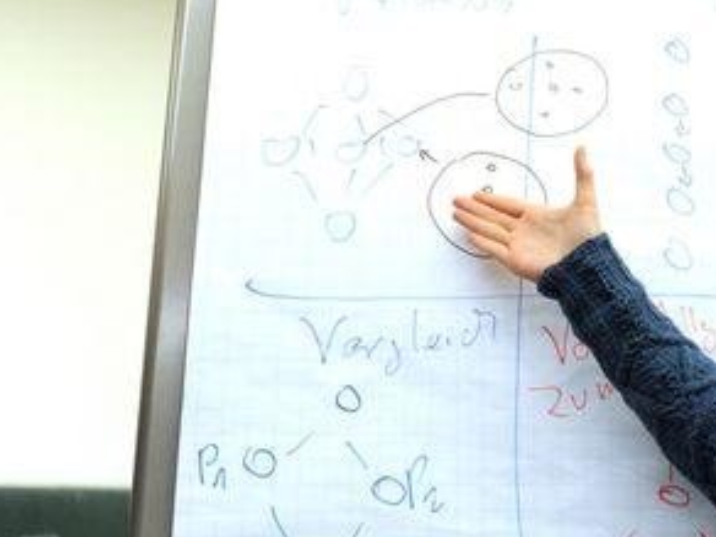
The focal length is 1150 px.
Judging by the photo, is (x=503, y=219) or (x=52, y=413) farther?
(x=52, y=413)

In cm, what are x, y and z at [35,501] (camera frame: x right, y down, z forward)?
(-65, 48, 257)

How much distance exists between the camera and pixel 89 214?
9.20 feet

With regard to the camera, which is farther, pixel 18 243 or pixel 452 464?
pixel 18 243

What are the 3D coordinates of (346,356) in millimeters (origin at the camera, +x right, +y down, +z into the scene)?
(-7, 79, 1051)

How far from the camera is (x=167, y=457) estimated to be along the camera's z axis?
3.39 feet

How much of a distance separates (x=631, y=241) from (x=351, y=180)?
0.27m

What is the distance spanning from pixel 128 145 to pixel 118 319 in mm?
419

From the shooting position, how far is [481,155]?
111 centimetres

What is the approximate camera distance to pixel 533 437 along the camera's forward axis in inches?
40.4

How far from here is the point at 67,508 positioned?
8.46 ft

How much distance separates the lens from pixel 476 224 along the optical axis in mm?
1074

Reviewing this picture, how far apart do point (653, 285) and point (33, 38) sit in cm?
211

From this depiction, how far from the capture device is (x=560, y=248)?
1046 millimetres

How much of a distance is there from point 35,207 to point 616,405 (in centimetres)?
200

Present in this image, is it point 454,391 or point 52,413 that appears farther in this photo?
point 52,413

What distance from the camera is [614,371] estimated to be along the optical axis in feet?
3.28

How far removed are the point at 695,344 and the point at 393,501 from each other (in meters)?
0.31

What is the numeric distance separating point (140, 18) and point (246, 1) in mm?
1866

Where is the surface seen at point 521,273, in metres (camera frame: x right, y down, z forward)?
(0.15, 0.00, 1.05)

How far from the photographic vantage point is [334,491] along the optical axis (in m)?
1.02
